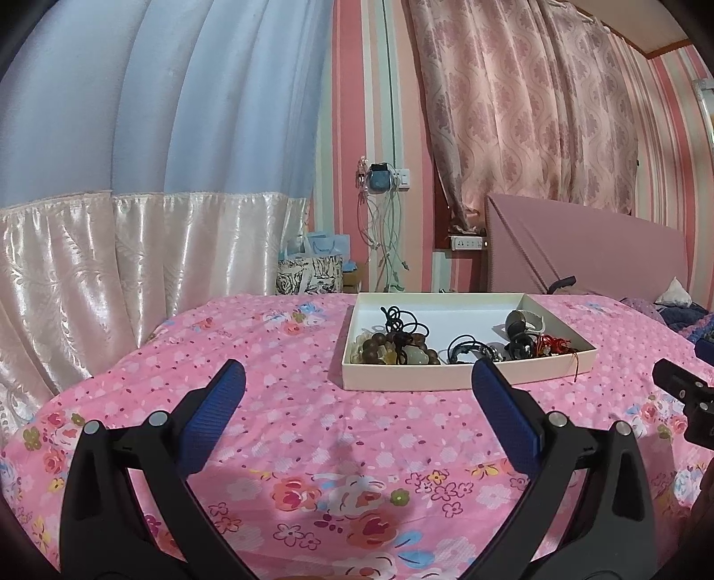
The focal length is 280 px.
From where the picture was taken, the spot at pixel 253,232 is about 0.655 meters away.
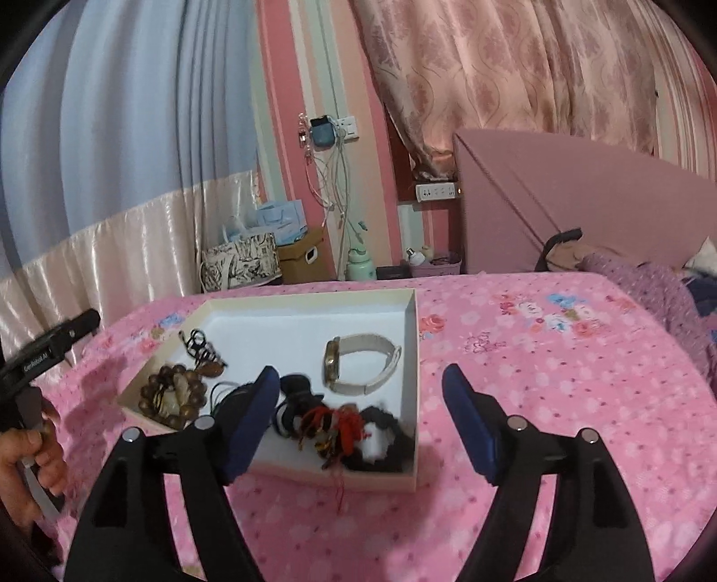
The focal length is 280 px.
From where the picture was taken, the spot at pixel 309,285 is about 0.462 meters away.
